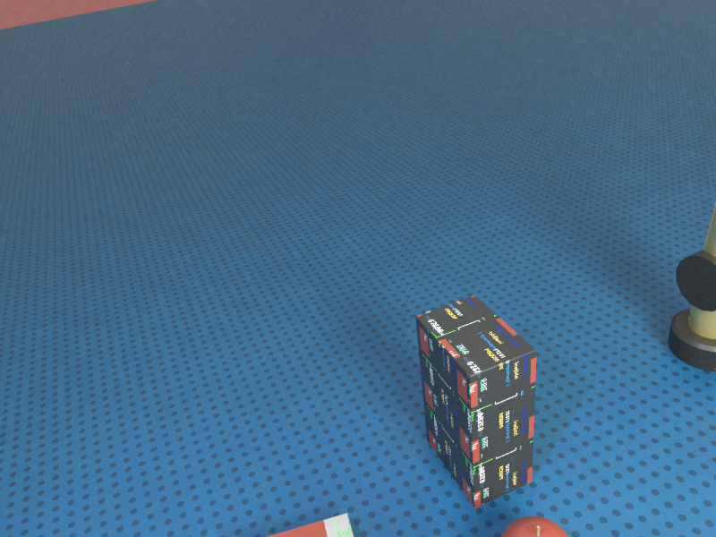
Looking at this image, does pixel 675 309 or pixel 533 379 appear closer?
pixel 533 379

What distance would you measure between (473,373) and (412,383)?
0.24m

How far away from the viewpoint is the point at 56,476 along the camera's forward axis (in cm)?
67.6

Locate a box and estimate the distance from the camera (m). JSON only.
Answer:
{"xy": [478, 397], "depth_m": 0.506}

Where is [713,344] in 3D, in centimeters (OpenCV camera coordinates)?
(38.8, 8.2, 67.3)

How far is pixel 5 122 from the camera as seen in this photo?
6.521ft

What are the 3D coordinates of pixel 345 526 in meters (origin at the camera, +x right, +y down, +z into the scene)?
(-0.012, 0.229, 0.547)

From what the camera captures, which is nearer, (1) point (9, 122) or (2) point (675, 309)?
(2) point (675, 309)

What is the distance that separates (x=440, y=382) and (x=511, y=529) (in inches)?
5.21

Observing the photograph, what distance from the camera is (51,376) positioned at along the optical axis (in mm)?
828

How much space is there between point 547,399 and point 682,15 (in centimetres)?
191.4

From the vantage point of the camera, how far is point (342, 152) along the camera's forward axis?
1.39m

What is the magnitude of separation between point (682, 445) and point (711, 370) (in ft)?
0.39

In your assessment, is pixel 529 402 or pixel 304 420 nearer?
pixel 529 402

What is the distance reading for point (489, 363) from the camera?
1.640 feet

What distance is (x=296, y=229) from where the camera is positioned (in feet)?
3.61

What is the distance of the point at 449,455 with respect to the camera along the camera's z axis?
598 millimetres

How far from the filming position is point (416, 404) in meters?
0.70
